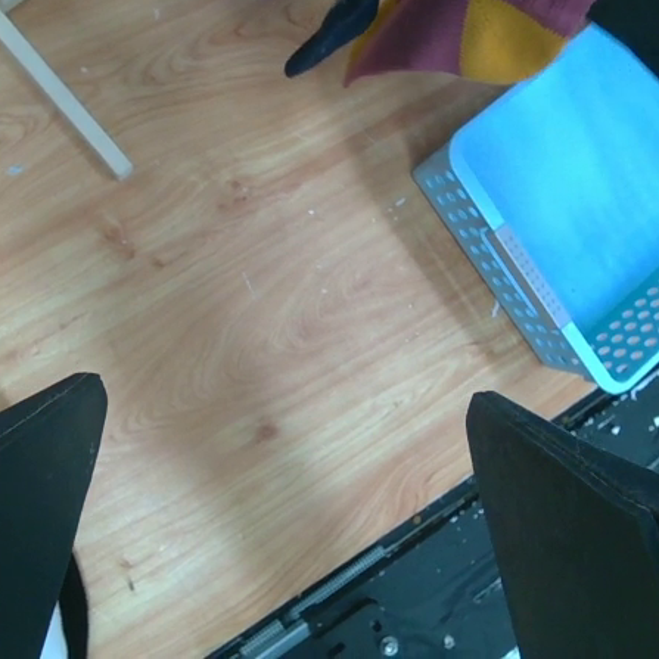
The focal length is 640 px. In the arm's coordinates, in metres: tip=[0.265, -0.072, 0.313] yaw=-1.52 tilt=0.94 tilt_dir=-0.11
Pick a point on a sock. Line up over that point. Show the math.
Sock: at (478, 24)
Going straight down, the gripper lands at: (193, 358)
Error right in the picture ≈ 0.121 m
Error up in the picture ≈ 0.165 m
Picture right, in the arm's axes = (cos(yaw), sin(yaw)) = (cos(-1.52), sin(-1.52)) = (0.051, -0.999)
Picture up, in the arm's axes = (-sin(yaw), cos(yaw)) = (0.999, 0.051)
Move = error right · picture right + error up · picture up = 0.121 · (0.051, -0.999) + 0.165 · (0.999, 0.051) = (0.171, -0.112) m
Goal = tip + move = (0.265, -0.072) + (0.171, -0.112) = (0.436, -0.184) m
Length of the move = √(0.171² + (-0.112)²) = 0.204 m
Lined up already (within 0.02 m)? 0.204 ≥ 0.02, so no
